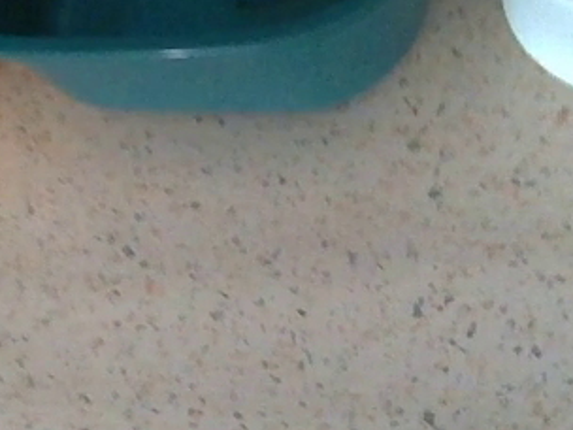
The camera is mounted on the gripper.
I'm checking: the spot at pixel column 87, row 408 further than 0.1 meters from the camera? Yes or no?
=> yes
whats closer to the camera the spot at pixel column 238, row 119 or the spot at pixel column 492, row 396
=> Pretty sure it's the spot at pixel column 492, row 396.
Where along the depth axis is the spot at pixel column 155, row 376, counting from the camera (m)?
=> The camera is 0.235 meters from the spot at pixel column 155, row 376.
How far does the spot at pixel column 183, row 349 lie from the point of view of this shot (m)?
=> The spot at pixel column 183, row 349 sits about 0.236 meters away.
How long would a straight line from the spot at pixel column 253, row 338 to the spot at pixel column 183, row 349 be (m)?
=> Straight line: 0.024 meters.
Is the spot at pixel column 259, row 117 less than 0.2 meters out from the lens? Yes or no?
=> no
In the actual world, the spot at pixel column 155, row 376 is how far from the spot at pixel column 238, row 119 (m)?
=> Roughly 0.092 meters in a straight line.
